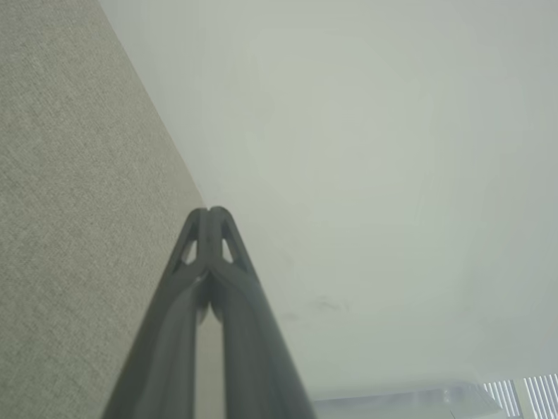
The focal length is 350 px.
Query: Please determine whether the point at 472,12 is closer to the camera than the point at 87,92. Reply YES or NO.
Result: NO.
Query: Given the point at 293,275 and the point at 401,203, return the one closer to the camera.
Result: point at 401,203
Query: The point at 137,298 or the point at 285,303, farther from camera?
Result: point at 285,303
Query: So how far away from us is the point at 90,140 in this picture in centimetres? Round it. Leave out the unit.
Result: 24
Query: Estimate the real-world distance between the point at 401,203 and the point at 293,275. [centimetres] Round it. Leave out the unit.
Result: 30
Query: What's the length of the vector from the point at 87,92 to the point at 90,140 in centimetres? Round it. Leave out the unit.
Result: 5
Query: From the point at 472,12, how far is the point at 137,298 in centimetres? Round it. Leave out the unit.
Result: 60
